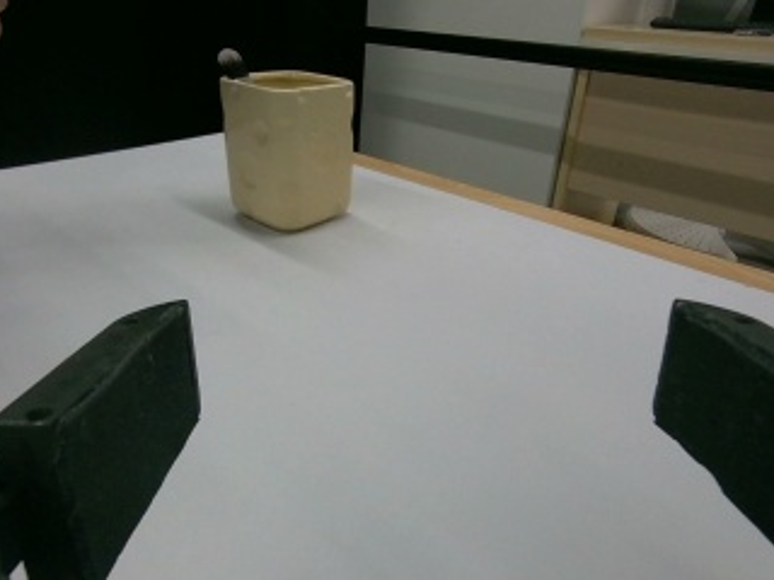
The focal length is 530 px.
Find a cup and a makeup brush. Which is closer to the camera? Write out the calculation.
Cup: at (286, 107), depth ≈ 36.5 cm
Makeup brush: at (230, 61), depth ≈ 40.3 cm
Comparison: 36.5 < 40.3
Answer: cup
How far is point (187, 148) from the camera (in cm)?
62.2
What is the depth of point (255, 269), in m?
0.363
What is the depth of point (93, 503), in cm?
6.5
